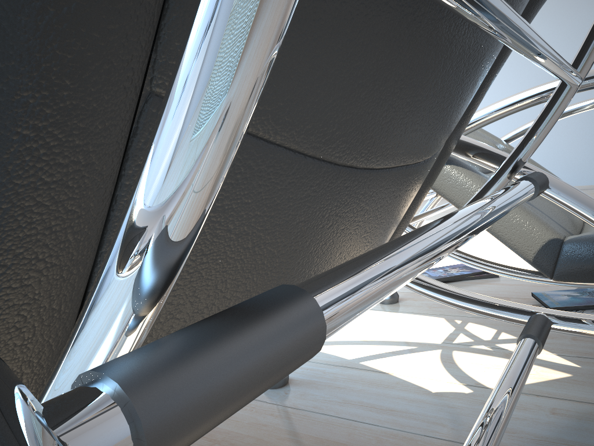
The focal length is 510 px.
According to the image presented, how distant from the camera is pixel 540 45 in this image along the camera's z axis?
0.36 metres

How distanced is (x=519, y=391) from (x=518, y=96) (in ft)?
1.87

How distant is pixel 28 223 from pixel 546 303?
5.71ft

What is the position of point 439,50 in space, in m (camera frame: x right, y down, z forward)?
(0.10, -0.12, 0.36)

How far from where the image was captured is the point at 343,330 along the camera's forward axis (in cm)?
171

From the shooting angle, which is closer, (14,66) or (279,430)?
(14,66)

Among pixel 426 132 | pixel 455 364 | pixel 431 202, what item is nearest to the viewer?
pixel 426 132

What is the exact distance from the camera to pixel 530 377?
4.04 ft

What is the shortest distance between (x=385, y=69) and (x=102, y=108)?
182mm

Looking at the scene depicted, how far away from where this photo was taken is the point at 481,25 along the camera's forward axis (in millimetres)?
252

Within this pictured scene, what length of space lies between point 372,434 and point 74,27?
3.37 ft

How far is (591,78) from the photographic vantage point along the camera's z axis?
0.85m

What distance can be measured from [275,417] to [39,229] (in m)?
1.04

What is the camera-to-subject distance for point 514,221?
99 cm

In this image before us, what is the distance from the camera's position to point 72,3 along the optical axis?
183 mm

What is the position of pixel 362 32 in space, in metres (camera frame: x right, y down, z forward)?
(0.04, -0.11, 0.29)

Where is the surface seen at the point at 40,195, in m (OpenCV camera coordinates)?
(-0.11, -0.01, 0.22)

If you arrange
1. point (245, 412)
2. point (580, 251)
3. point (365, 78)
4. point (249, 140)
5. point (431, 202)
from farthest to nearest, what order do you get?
point (431, 202), point (245, 412), point (580, 251), point (365, 78), point (249, 140)

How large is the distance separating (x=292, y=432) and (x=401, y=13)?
3.21 feet

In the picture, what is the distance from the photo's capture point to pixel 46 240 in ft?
0.77

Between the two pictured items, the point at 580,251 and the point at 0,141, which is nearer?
the point at 0,141

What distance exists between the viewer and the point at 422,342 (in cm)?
153
